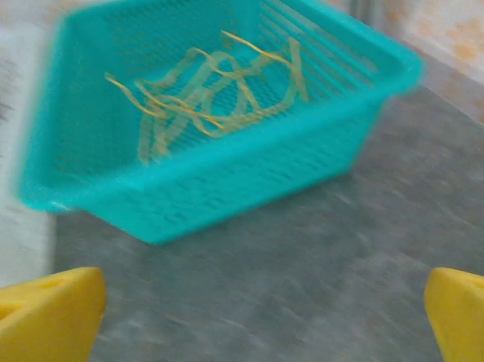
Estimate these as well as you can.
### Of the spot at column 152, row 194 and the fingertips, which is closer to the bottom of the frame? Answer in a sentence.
The fingertips are nearer the bottom of the frame than the spot at column 152, row 194.

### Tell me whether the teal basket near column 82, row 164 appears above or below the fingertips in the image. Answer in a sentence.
The teal basket near column 82, row 164 appears above the fingertips in the image.

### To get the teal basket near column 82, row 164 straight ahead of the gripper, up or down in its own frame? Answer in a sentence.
It's down.

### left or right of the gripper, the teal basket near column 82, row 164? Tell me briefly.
Easy: left.

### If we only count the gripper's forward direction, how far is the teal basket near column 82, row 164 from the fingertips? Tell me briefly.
About 14.0 centimeters, forward only.

